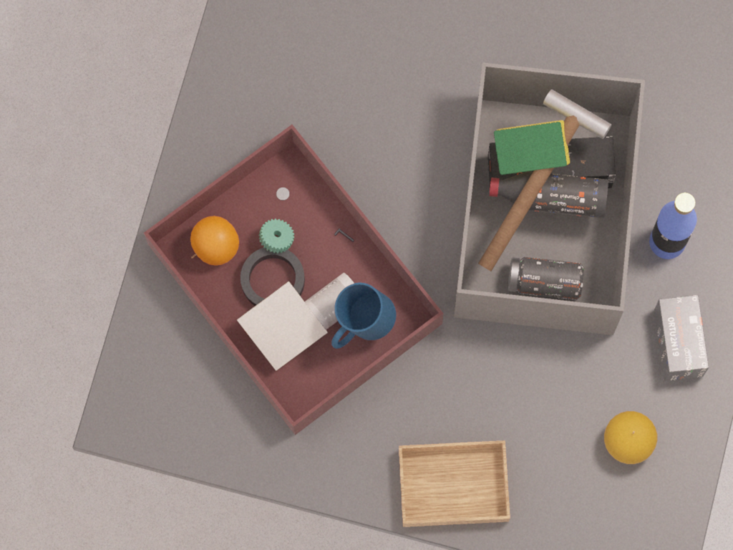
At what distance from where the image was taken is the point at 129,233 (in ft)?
15.597

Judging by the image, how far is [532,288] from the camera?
12.213 feet

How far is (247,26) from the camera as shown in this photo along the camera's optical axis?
3891mm

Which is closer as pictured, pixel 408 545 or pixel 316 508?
pixel 316 508

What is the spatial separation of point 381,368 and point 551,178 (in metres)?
0.409

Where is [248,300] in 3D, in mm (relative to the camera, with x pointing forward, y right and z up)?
(3772, -193, -41)

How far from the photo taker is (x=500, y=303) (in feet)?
11.925

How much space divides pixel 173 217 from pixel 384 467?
20.79 inches

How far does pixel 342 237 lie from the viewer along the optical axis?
379.6 cm

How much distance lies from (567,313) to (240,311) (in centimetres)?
53.5

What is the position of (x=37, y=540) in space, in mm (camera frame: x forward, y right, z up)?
(4601, -654, -527)

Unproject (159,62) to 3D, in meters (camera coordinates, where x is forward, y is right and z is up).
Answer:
(4.845, -0.432, 0.444)

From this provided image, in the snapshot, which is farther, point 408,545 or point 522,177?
point 408,545

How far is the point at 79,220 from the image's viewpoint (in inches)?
187.49

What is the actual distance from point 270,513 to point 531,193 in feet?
3.971

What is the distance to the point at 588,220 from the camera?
379.9 cm

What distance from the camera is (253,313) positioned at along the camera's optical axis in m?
3.697

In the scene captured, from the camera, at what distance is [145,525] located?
15.111 feet

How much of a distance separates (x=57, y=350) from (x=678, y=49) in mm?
1508

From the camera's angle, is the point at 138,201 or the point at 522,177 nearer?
the point at 522,177

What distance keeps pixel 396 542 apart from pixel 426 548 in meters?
0.059
